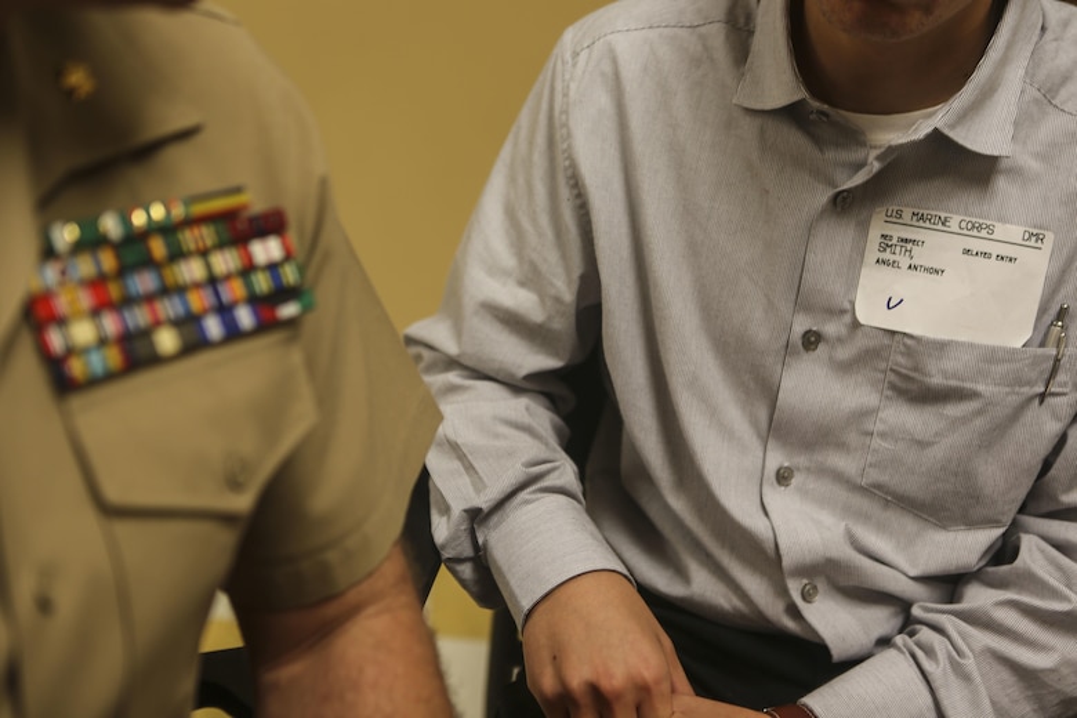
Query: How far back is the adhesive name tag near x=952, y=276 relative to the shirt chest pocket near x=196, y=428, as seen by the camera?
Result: 0.29 m
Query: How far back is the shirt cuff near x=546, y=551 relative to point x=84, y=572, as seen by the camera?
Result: 0.36 m
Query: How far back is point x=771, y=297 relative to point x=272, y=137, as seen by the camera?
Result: 0.27 m
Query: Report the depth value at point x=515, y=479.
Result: 1.32 m
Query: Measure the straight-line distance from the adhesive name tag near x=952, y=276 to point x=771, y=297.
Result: 0.13 m
